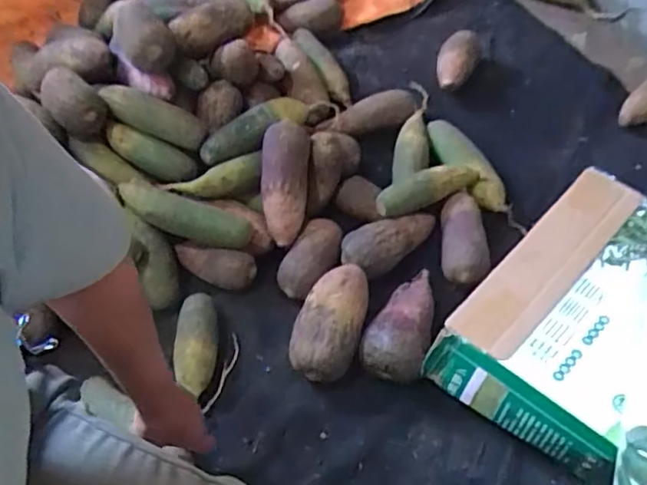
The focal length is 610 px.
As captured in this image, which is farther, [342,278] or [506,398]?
[342,278]

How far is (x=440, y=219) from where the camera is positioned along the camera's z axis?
89.7 cm

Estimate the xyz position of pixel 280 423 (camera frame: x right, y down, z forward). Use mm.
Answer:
(-56, 235, 790)

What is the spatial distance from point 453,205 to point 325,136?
0.220m

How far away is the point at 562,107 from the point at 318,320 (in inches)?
24.25

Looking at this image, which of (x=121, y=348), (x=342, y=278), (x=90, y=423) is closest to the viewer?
(x=90, y=423)

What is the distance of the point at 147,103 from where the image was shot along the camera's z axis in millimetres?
857

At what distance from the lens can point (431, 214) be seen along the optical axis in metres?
0.903

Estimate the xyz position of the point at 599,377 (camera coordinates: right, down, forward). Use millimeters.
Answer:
(329, 160, 725)

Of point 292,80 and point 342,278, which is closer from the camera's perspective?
point 342,278

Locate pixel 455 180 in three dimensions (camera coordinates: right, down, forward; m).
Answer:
(0.196, -0.092, 0.903)

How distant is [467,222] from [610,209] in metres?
0.197

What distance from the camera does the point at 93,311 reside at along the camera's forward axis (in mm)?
492

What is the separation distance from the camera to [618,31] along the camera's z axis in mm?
1168

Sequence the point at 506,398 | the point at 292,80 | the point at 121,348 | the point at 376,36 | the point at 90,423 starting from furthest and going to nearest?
the point at 376,36 → the point at 292,80 → the point at 506,398 → the point at 121,348 → the point at 90,423

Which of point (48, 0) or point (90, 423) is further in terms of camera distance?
point (48, 0)

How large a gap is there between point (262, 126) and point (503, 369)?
0.466 meters

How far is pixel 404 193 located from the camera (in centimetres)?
89.8

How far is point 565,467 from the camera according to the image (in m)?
0.767

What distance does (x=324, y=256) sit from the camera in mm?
863

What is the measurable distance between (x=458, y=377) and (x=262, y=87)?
542 millimetres

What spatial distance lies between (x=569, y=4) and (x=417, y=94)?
1.263 feet

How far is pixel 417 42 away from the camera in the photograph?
1.189 meters
